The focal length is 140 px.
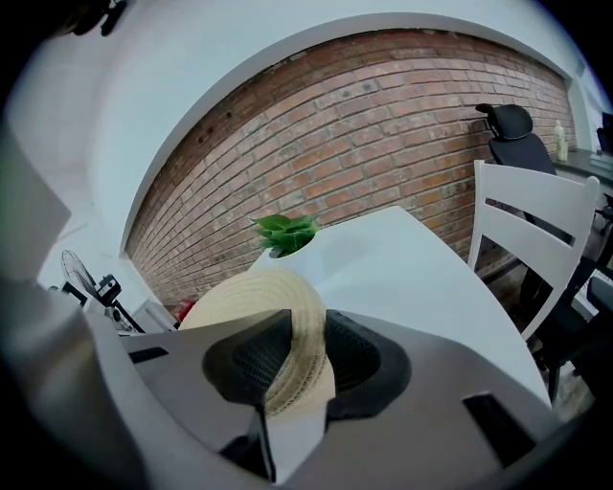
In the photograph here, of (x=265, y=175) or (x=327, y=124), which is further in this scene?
(x=265, y=175)

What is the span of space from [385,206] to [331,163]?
272 millimetres

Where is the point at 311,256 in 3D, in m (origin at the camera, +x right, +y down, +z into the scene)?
(0.007, 0.029, 0.276)

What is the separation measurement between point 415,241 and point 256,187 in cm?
61.0

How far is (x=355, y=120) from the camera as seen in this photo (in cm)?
42.2

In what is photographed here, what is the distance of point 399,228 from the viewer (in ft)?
1.160

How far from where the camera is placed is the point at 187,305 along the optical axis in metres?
1.039

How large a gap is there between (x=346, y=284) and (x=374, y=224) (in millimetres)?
255

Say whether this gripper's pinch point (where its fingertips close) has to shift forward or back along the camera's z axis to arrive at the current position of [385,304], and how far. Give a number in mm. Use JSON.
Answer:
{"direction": "forward", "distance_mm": 90}

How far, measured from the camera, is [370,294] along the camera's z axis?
0.748 ft

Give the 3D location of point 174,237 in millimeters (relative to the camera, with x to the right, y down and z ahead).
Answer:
(-980, -21, 843)

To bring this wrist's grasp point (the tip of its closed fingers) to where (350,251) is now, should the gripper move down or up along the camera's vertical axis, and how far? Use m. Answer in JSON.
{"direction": "up", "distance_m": 0.026}

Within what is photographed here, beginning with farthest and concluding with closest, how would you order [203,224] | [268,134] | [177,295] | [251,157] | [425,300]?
1. [177,295]
2. [203,224]
3. [251,157]
4. [268,134]
5. [425,300]

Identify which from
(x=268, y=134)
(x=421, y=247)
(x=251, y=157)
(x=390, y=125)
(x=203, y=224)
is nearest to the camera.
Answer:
(x=421, y=247)

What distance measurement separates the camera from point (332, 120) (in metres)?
0.436

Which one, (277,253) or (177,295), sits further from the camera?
(177,295)

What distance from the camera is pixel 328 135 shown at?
1.520 ft

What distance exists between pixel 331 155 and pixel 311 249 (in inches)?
16.15

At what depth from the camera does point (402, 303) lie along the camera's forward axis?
0.183 meters

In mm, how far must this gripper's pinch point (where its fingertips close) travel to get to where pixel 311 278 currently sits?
190

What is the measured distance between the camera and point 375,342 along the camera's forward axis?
5.7 cm

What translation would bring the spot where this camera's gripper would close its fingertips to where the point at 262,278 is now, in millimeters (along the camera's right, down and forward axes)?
(-42, -13, 43)

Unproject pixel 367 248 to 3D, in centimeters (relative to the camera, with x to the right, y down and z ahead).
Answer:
(14.8, 1.9, 34.8)

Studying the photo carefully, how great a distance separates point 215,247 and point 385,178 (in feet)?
3.094

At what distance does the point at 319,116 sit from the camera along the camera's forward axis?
436 mm

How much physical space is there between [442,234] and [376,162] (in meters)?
0.463

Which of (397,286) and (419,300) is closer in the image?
(419,300)
